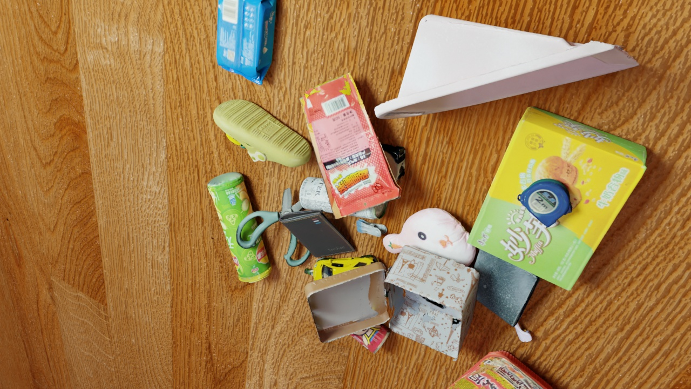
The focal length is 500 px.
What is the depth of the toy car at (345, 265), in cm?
91.9
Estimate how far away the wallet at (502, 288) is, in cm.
77.1
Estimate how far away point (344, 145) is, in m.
0.740
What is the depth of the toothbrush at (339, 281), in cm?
95.4
